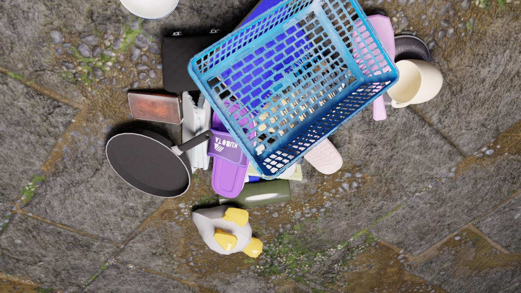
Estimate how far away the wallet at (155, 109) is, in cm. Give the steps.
Endpoints: (129, 104), (182, 110)
True size ≈ 12.4 cm
Apparent size = √((182 - 129)² + (110 - 104)²) = 53 px
Focal length ≈ 370 px
Depth = focal length × true size / apparent size = 370 × 12.4 / 53 = 86.6 cm
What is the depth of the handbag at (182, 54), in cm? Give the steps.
Endpoints: (163, 37), (223, 37)
True size ≈ 12.9 cm
Apparent size = 223 - 163 = 60 px
Depth = focal length × true size / apparent size = 370 × 12.9 / 60 = 79.5 cm
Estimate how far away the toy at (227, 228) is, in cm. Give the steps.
Endpoints: (192, 212), (261, 251)
True size ≈ 24.0 cm
Apparent size = √((261 - 192)² + (251 - 212)²) = 79 px
Depth = focal length × true size / apparent size = 370 × 24.0 / 79 = 112.4 cm
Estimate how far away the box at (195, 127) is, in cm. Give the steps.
Endpoints: (200, 93), (200, 169)
True size ≈ 18.1 cm
Apparent size = 169 - 93 = 76 px
Depth = focal length × true size / apparent size = 370 × 18.1 / 76 = 88.1 cm
